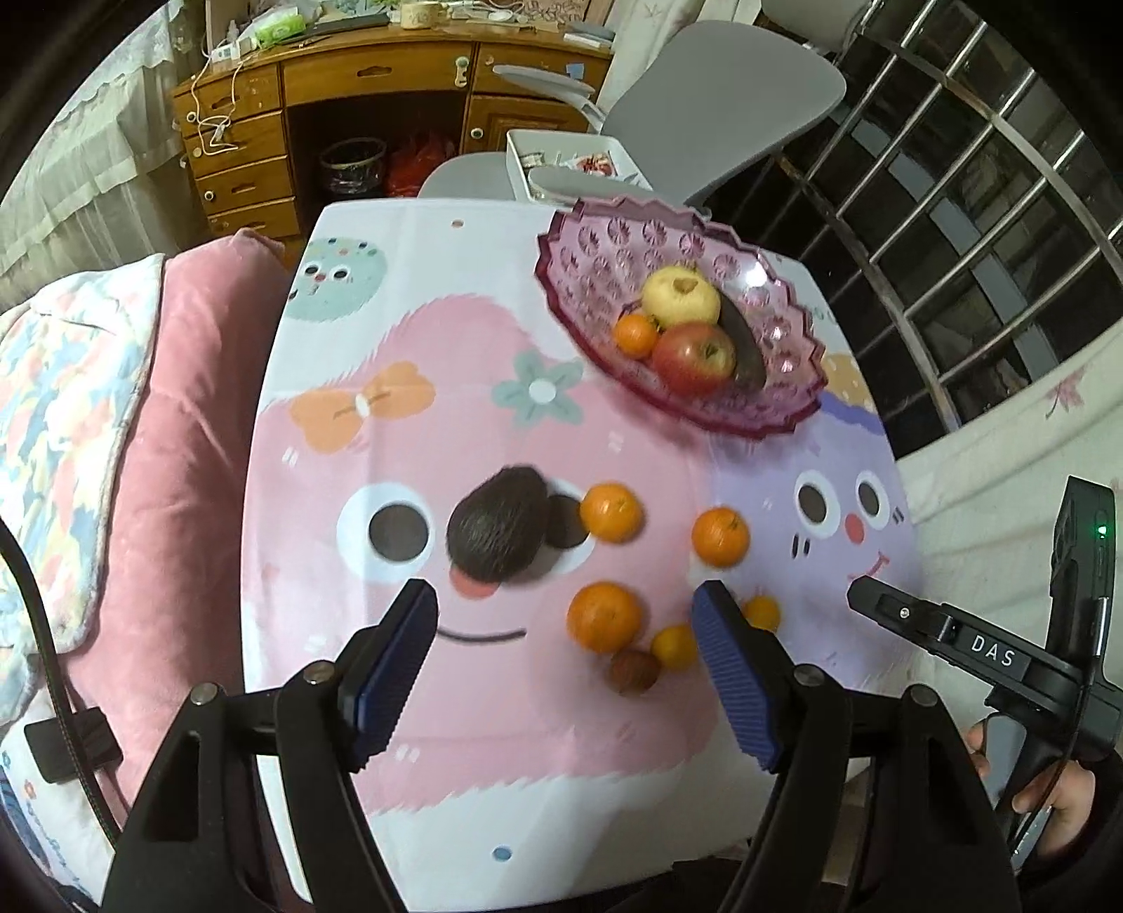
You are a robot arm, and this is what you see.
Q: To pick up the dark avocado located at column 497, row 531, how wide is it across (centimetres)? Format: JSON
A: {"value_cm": 7}
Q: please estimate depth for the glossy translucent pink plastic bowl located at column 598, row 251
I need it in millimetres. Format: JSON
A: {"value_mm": 365}
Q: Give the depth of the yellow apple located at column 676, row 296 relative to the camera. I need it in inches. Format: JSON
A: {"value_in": 13}
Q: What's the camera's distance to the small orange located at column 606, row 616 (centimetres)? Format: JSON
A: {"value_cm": 25}
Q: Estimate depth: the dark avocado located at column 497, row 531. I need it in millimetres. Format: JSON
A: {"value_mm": 234}
